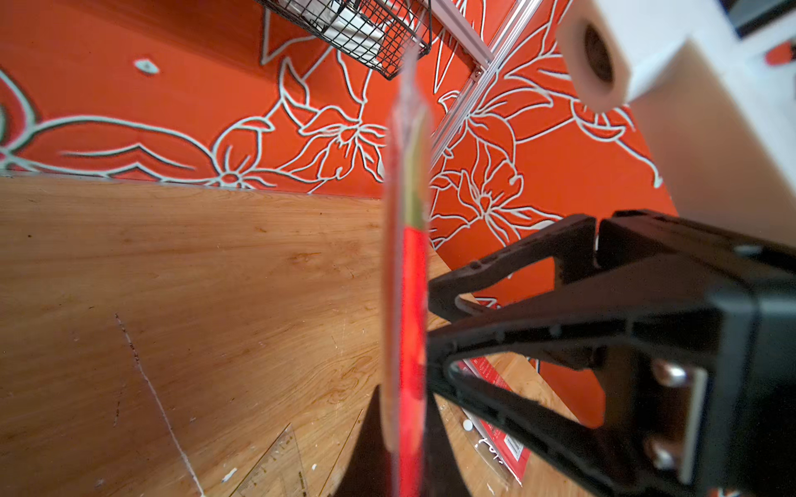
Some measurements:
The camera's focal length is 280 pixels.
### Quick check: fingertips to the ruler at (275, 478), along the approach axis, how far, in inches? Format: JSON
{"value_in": 2.5}

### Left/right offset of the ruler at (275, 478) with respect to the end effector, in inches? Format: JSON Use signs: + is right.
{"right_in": -4.2}

